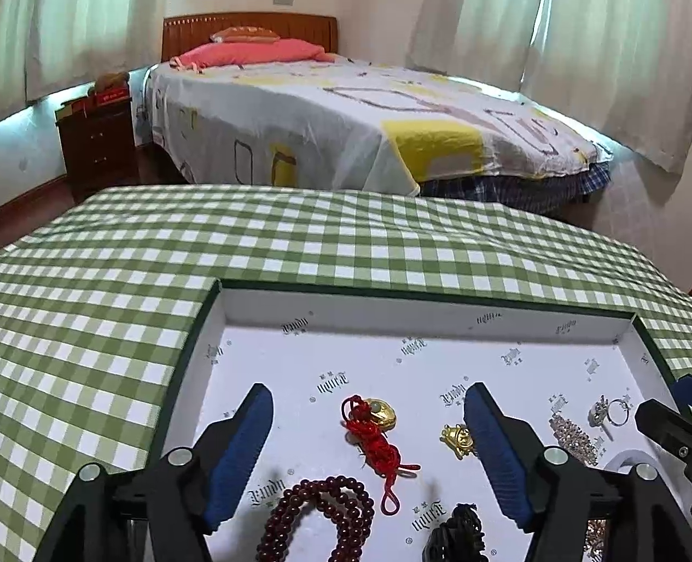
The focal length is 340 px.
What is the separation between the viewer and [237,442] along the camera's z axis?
0.267ft

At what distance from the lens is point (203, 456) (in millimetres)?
73

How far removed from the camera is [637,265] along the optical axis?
0.400 m

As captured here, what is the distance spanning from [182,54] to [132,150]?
2.346 ft

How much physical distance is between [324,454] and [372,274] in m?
0.155

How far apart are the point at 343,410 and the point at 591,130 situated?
171.6cm

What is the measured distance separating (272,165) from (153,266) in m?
0.415

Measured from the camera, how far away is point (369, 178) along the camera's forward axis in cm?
43.6

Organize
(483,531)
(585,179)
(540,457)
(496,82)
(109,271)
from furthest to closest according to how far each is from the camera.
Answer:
(496,82) > (585,179) > (109,271) > (483,531) > (540,457)

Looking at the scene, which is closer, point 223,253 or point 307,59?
point 223,253

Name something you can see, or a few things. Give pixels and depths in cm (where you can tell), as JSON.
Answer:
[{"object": "black cord necklace", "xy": [454, 556]}, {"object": "dark nightstand", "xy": [99, 143]}, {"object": "small gold charm", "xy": [458, 439], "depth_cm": 15.9}, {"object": "green checked tablecloth", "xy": [96, 291], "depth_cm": 22.7}, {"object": "red-cord gold charm", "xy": [373, 429]}, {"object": "bed", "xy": [370, 116], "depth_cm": 44.7}]

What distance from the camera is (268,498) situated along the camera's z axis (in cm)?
13.2

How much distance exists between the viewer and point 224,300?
204mm

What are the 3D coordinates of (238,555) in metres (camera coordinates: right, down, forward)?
(-0.051, 0.120, 0.107)

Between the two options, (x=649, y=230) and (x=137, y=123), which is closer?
(x=649, y=230)

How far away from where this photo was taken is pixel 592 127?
1.112 metres

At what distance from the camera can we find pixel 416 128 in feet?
1.429

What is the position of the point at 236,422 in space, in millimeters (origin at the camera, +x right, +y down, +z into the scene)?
(-32, 40, 87)
